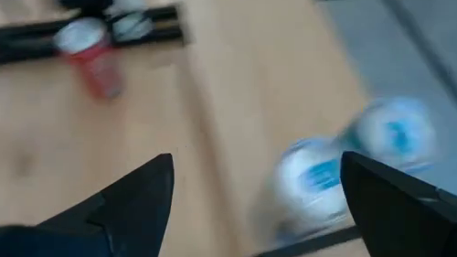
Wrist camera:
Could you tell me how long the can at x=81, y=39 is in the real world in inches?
About 5.0 inches, I think.
